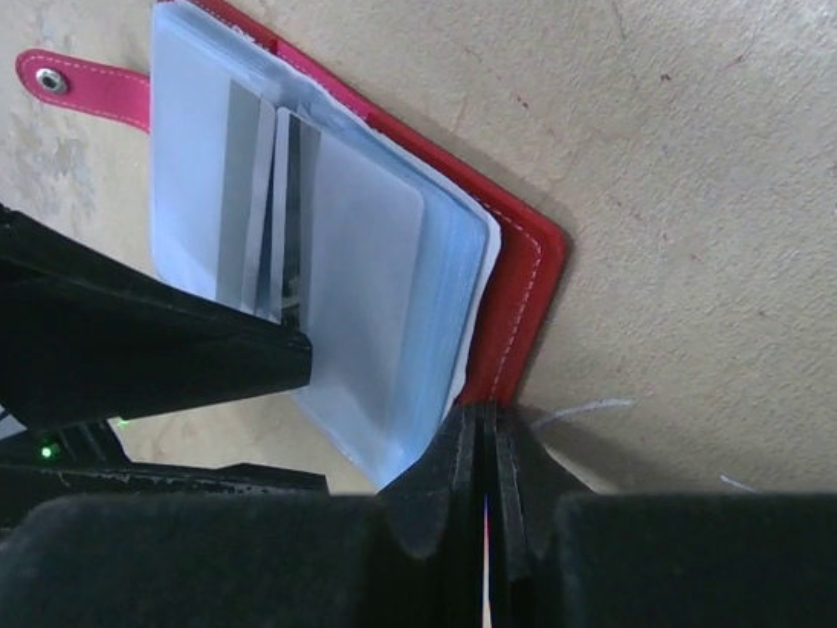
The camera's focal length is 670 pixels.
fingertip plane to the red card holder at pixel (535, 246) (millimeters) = 12
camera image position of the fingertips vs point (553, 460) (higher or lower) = higher
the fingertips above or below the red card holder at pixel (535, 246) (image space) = below
